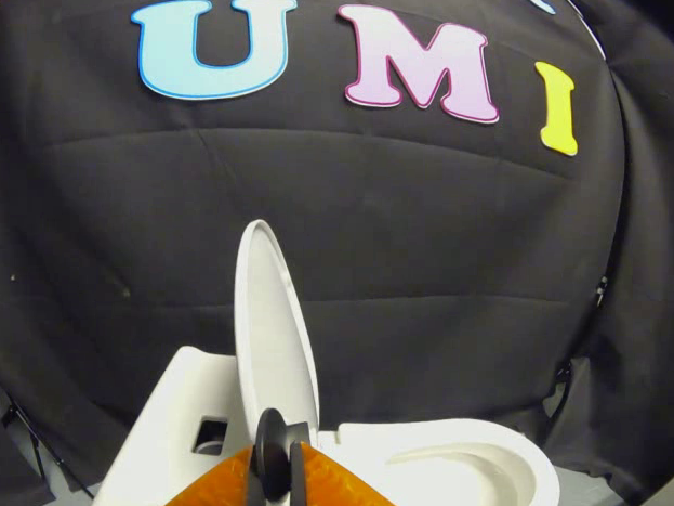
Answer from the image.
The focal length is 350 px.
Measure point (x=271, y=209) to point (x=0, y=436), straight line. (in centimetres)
100.3 cm
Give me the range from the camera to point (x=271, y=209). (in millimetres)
663 mm
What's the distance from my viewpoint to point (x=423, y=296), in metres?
0.800 m
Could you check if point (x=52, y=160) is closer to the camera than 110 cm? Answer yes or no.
yes
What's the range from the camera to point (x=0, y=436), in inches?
19.3 in
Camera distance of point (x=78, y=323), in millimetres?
608 mm
